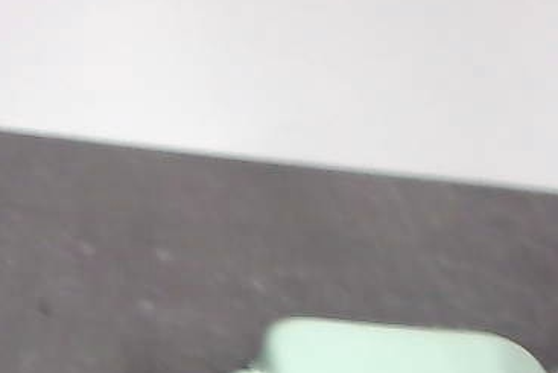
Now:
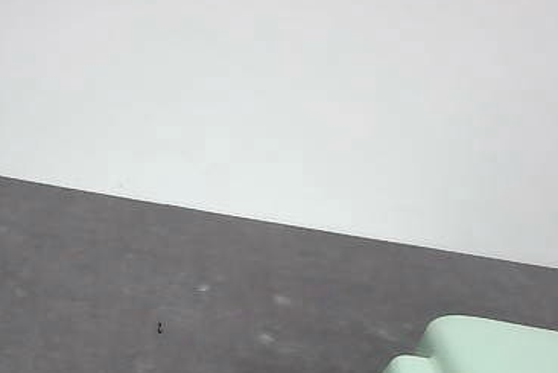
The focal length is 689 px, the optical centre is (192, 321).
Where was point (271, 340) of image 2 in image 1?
[151, 308]
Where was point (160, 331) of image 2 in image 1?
[45, 311]
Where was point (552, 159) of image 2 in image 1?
[425, 76]
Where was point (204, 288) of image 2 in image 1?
[88, 249]
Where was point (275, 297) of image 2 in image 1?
[157, 252]
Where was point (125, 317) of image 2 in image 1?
[10, 298]
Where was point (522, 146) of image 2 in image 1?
[396, 65]
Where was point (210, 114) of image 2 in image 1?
[85, 44]
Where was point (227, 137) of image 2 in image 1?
[105, 67]
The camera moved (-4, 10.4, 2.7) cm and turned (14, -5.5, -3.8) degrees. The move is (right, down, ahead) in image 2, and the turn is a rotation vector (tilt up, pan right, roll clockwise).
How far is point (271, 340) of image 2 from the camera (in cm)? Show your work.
In image 1: (151, 308)
Lens distortion: small
Without the rotation = (151, 308) rotated by (-14, 5.5, 3.8) degrees = (213, 478)
Parallax in y = 478 - 340 = 138 px
Pixels from centre = 478 - 321 = 157 px
Depth = (focal length * move down - pixels from centre * move ahead) / parallax = (689 * 10.4 - 157 * 2.7) / 138 = (7165.6 - 423.9) / 138 = 6741.7 / 138 = 48.9 cm
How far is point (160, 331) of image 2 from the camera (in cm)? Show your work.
In image 1: (45, 311)
Lens distortion: small
Without the rotation = (45, 311) rotated by (-14, 5.5, 3.8) degrees = (106, 473)
Parallax in y = 473 - 331 = 142 px
Pixels from centre = 473 - 321 = 152 px
Depth = (focal length * move down - pixels from centre * move ahead) / parallax = (689 * 10.4 - 152 * 2.7) / 142 = (7165.6 - 410.4) / 142 = 6755.2 / 142 = 47.6 cm
